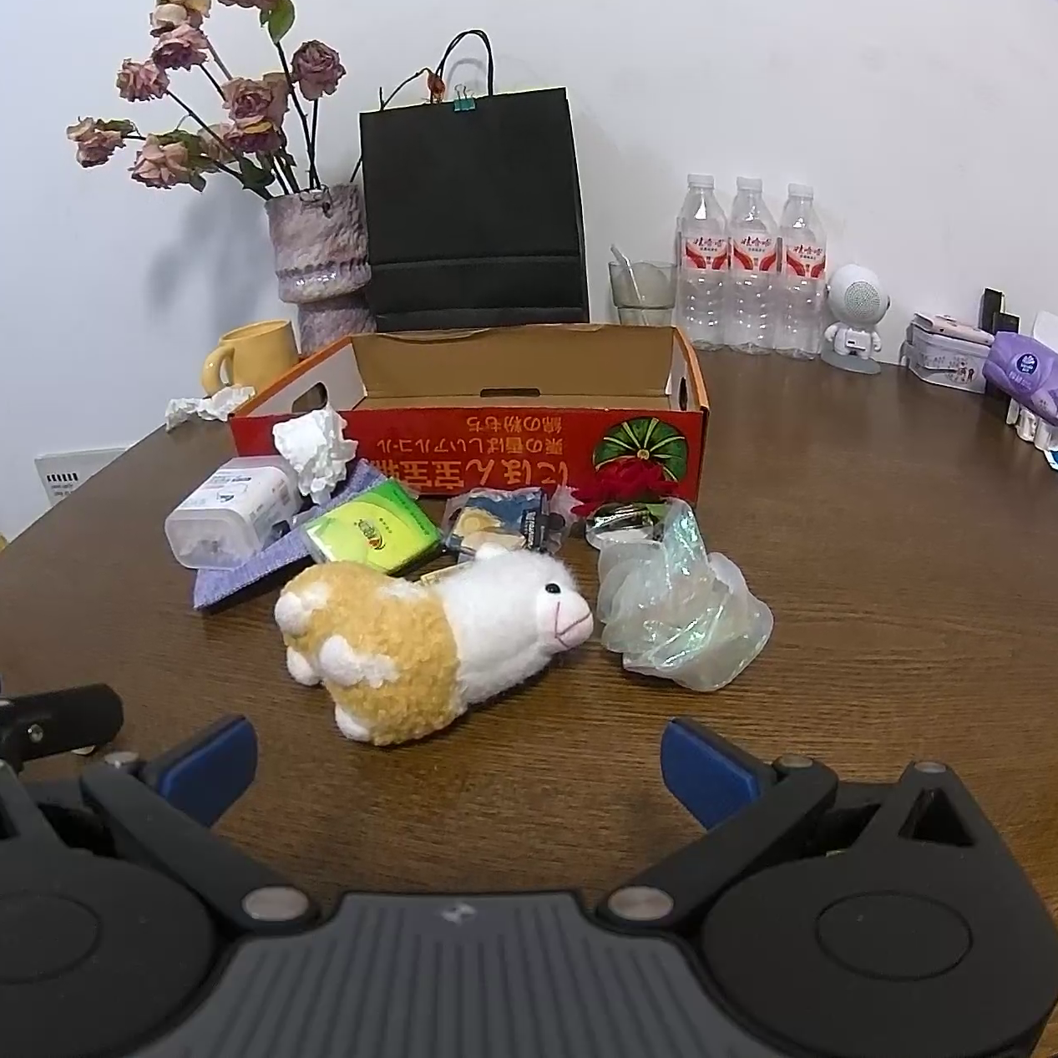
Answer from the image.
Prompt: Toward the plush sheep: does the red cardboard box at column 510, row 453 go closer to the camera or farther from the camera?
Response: Closer.

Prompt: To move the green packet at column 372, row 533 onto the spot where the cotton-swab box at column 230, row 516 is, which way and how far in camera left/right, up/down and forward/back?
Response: Left: 9.0 cm, up: 1.2 cm, forward: 1.2 cm.

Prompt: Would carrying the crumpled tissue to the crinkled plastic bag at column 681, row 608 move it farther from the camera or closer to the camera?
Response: Closer.

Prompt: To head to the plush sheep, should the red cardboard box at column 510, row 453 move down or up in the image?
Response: Down.

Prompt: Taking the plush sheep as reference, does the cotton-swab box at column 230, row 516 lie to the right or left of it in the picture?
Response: Left.

